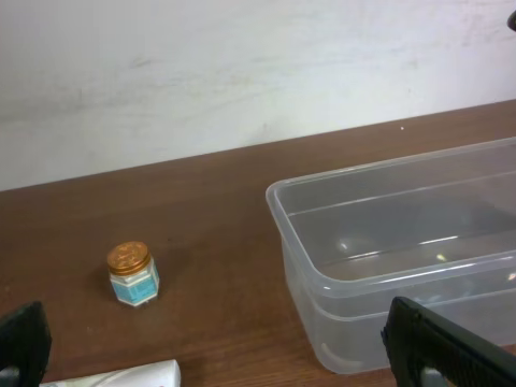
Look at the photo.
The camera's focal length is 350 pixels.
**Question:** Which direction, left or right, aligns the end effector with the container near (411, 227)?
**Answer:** Right.

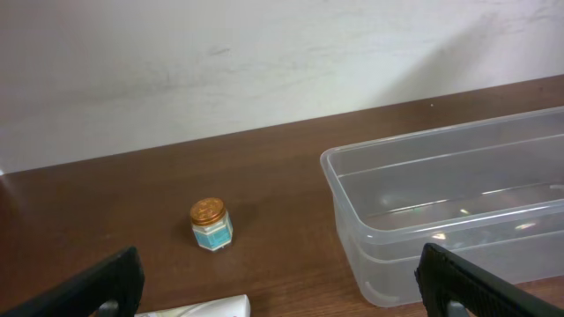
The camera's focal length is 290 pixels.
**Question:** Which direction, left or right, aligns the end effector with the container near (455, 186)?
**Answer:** Right.

